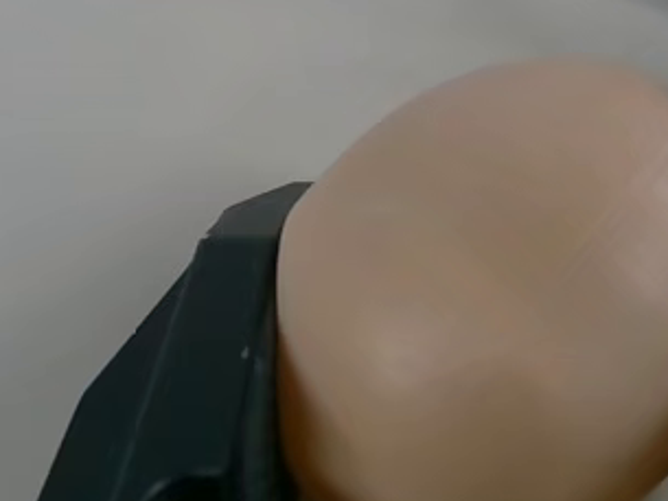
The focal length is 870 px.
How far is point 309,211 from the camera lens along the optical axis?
0.075m

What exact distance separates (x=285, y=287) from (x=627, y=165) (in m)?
0.030

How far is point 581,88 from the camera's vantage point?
75 millimetres

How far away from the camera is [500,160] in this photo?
0.232 ft

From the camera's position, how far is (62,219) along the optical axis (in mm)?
103

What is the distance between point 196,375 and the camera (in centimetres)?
6.5

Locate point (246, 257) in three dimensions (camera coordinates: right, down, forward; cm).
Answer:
(-0.7, 0.0, 7.6)

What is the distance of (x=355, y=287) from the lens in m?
0.068

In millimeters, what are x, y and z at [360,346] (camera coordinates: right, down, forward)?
(2, 7, 67)

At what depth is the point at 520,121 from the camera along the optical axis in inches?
2.88

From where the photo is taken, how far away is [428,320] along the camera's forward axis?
0.214 ft

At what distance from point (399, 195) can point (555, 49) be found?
0.065 m

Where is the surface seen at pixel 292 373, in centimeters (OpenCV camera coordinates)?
(-0.3, 1.0, 7.0)

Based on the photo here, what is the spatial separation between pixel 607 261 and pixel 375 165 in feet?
0.070

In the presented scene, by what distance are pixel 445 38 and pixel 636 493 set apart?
0.254 ft

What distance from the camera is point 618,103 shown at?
74mm

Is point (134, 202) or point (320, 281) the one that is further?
point (134, 202)

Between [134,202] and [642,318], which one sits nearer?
[642,318]

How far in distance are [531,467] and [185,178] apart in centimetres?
5.8
